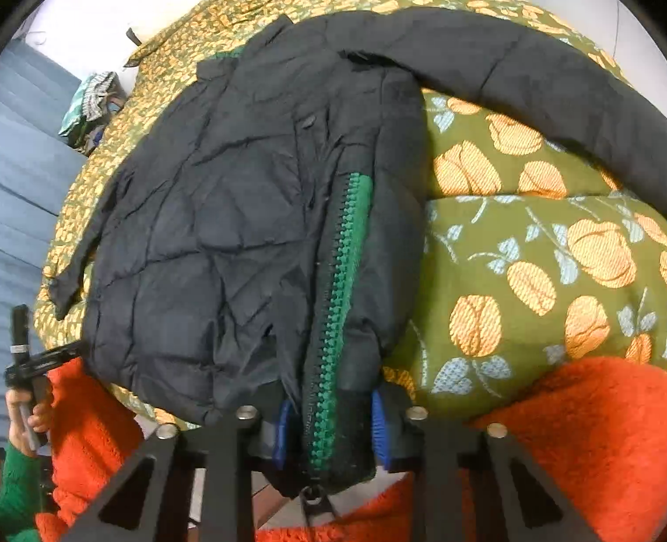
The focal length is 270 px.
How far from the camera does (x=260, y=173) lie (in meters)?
0.199

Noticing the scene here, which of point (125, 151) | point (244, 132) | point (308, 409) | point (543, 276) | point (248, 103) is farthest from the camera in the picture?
point (125, 151)

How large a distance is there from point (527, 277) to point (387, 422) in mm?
102

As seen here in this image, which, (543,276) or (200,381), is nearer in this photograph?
(543,276)

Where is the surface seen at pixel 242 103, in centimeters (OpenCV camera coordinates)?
(-11.1, -21.0, 27.3)

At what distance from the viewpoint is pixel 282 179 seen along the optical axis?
191mm

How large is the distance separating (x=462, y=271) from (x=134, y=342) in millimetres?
290

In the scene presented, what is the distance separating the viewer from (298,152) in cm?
19.5

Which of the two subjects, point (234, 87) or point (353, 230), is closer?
point (353, 230)

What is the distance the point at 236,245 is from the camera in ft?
0.609

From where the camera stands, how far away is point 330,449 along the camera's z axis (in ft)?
0.255

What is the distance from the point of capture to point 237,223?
190mm

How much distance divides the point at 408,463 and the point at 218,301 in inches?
6.42

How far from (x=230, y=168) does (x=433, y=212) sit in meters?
0.173

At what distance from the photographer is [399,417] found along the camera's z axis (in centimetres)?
7.2

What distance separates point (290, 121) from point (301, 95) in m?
0.045

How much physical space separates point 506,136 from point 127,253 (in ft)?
1.355

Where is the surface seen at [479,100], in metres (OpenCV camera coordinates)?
(0.125, -0.149, 0.173)

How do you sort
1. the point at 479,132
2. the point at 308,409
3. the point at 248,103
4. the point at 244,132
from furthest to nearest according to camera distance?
the point at 248,103, the point at 244,132, the point at 479,132, the point at 308,409

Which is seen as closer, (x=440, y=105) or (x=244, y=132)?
(x=440, y=105)

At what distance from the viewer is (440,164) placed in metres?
0.162

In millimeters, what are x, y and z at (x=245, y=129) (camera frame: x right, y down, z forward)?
(-87, -144, 235)

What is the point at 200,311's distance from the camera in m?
0.183
